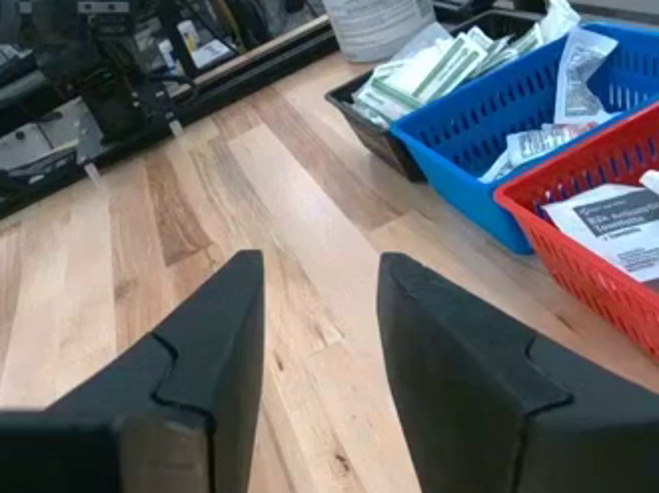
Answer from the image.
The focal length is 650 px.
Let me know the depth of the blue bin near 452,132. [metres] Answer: Approximately 0.410 m.
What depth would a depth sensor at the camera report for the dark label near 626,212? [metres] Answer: Approximately 0.279 m.
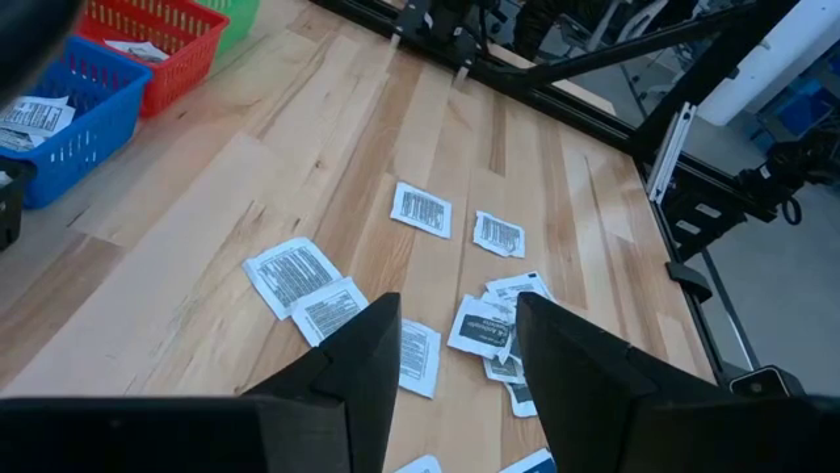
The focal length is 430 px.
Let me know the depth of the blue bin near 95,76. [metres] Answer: Approximately 0.295 m.
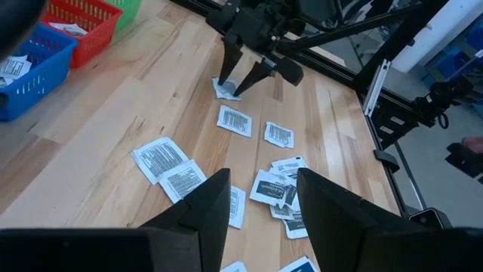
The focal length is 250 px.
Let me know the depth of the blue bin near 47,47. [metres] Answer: Approximately 0.292 m.
